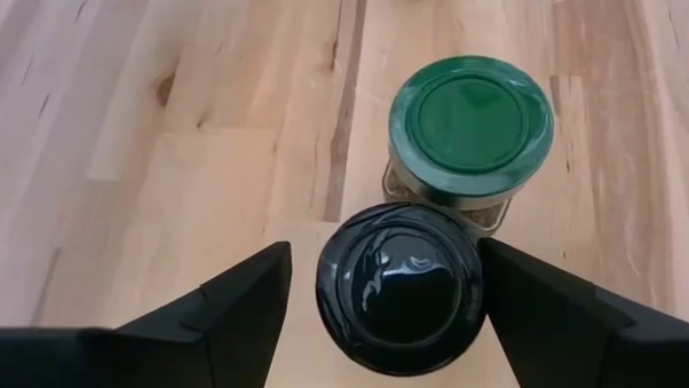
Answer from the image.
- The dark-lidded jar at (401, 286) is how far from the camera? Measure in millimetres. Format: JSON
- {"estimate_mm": 91}
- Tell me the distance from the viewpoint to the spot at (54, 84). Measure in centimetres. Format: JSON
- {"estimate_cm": 28.1}
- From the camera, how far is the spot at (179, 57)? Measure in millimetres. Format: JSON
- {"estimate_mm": 270}
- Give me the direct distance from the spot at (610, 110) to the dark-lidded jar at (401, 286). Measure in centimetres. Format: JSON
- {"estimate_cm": 19.2}
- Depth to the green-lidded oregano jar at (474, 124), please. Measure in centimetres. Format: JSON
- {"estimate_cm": 10.2}
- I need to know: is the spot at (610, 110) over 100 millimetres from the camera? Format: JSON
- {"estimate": true}
